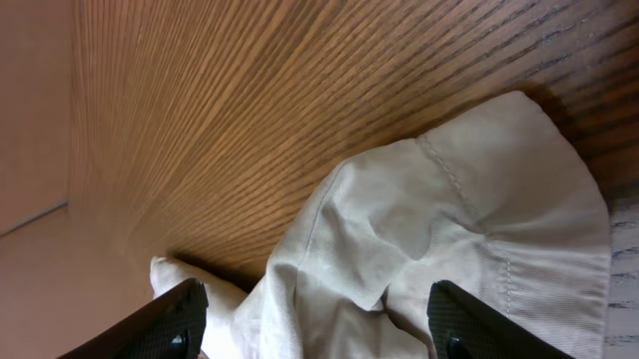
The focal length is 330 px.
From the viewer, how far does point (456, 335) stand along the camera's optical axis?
0.256 ft

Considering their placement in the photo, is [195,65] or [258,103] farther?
[195,65]

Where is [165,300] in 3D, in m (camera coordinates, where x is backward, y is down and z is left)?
(-0.076, 0.029, 0.036)

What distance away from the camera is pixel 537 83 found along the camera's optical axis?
0.088 meters

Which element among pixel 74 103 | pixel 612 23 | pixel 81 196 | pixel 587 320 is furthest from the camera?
pixel 81 196

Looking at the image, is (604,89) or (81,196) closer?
(604,89)

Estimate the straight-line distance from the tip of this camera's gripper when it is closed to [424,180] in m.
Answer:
0.048

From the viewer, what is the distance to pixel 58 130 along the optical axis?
1.411 ft

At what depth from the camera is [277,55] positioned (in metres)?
0.144

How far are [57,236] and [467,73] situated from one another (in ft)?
3.240

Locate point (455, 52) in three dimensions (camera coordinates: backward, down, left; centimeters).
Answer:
(-9.8, -3.8, -4.2)

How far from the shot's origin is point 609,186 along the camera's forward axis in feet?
0.284

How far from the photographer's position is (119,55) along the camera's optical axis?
245 mm

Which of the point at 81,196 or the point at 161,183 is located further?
the point at 81,196

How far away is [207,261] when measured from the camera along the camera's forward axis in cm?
29.9

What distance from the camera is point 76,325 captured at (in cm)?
76.8

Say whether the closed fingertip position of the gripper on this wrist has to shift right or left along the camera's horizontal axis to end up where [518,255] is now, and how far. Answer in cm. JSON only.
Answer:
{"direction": "right", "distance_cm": 6.9}

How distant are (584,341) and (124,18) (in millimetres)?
295

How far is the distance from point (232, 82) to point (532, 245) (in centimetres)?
15.2

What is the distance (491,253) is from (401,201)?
43 mm

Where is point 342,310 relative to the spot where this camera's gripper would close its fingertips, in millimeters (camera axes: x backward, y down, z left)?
(-54, 26, -12)

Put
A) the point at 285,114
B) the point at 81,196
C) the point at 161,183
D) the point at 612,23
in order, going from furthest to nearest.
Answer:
the point at 81,196, the point at 161,183, the point at 285,114, the point at 612,23

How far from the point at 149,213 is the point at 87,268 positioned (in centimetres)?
62.9

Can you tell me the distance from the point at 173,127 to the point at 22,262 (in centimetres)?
79.7

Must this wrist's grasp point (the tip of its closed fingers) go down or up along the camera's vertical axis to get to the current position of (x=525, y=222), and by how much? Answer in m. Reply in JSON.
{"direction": "up", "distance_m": 0.021}

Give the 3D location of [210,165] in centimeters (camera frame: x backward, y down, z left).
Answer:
(-22.2, -0.9, 7.3)

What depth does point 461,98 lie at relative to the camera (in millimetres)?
102
